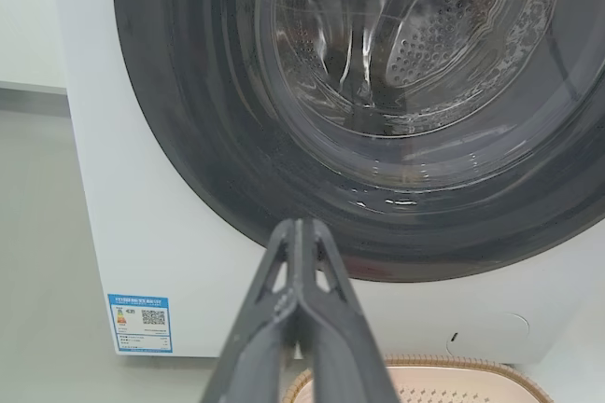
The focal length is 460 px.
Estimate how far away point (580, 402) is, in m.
0.669
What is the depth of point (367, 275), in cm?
47.3
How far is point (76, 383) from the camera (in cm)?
55.1
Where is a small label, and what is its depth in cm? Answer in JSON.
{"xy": [138, 312], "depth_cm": 55.4}
